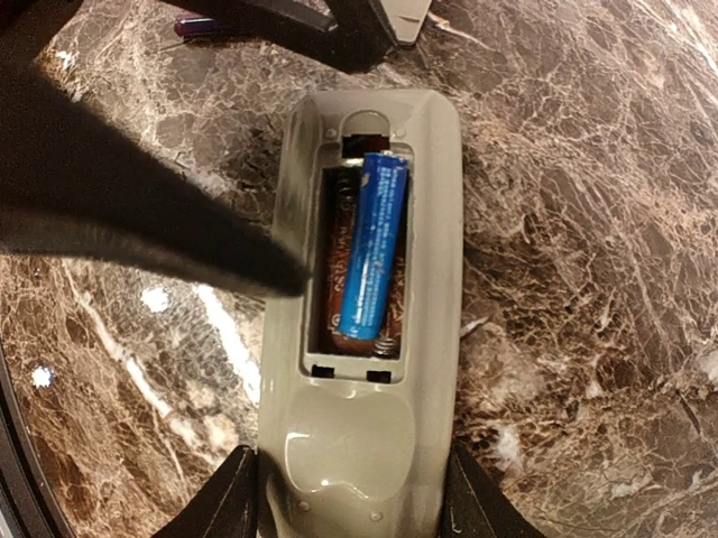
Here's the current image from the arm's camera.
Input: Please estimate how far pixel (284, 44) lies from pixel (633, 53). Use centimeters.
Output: Approximately 13.8 cm.
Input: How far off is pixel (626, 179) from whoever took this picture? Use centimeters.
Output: Approximately 10.2 cm.
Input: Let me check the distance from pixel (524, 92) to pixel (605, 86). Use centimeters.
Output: Approximately 3.5 cm.
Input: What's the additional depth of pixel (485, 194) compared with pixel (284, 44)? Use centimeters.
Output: Approximately 2.5 cm.
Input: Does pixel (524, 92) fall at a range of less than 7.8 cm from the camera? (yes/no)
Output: No.
